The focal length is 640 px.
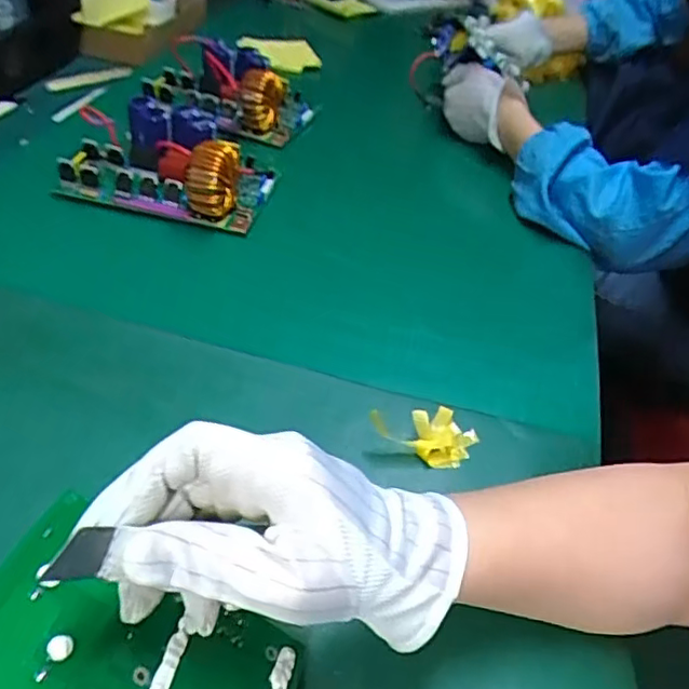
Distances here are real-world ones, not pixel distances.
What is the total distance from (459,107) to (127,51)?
43.5cm

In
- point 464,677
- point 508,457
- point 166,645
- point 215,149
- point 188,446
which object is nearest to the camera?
point 188,446

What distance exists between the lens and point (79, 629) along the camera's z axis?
24.9 centimetres

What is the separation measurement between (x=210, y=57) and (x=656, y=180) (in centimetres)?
50.6

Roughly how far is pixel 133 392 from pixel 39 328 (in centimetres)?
10.0

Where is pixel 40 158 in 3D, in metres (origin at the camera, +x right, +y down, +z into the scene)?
(-0.300, -0.184, 0.630)

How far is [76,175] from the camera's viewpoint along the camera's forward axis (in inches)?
23.55

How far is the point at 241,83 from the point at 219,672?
1.995 feet

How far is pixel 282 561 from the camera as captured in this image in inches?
9.06

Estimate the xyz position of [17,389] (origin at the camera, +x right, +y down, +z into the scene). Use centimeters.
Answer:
(-22.4, 3.1, 43.8)

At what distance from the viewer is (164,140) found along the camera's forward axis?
2.012ft

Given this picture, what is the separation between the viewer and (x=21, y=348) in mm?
460

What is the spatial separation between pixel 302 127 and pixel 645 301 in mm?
481

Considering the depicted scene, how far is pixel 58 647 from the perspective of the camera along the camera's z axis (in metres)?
0.238

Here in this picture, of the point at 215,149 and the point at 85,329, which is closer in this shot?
the point at 85,329

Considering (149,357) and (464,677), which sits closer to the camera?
(464,677)

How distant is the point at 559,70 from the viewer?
1.051m

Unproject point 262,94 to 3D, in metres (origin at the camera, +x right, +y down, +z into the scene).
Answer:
(-0.089, -0.272, 0.694)

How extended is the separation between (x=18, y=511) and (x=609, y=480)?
340 mm

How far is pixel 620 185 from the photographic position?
59.9cm

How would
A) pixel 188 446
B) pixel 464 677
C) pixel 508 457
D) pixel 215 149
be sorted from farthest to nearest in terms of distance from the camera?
1. pixel 215 149
2. pixel 508 457
3. pixel 464 677
4. pixel 188 446

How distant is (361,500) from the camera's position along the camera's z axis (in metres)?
0.253

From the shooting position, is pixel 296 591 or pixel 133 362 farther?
pixel 133 362
